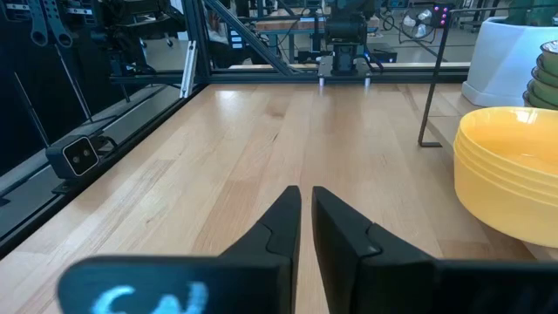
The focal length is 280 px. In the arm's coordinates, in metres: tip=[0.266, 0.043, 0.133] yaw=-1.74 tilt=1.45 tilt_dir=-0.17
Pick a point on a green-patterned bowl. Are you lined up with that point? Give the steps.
Green-patterned bowl: pixel (541, 71)
Where the gripper would land if it went straight down: below the picture
Offset right in the picture ≈ 0.262 m
Offset up in the picture ≈ 0.208 m
Picture right, in the arm's axes = (cos(yaw), sin(yaw)) = (cos(-1.74), sin(-1.74)) = (-0.168, -0.986)
Picture up, in the arm's axes = (-sin(yaw), cos(yaw)) = (0.986, -0.168)
Move = offset right · picture right + offset up · picture up = 0.262 · (-0.168, -0.986) + 0.208 · (0.986, -0.168) = (0.161, -0.293) m
Target = tip + move = (0.266, 0.043) + (0.161, -0.293) = (0.427, -0.250) m
Length of the move = √(0.161² + (-0.293)²) = 0.334 m
Lined up (within 0.02 m)? 0.334 ≥ 0.02, so no
